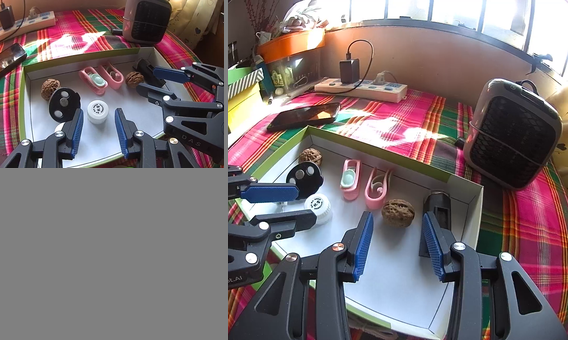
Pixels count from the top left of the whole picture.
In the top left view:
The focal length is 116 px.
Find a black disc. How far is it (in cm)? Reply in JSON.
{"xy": [63, 104], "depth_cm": 12.9}
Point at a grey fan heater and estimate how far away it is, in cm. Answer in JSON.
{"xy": [146, 16], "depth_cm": 20.7}
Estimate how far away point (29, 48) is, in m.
0.222
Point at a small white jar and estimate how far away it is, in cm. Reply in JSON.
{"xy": [98, 111], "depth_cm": 13.6}
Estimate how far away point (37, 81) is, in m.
0.172
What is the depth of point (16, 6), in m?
0.292
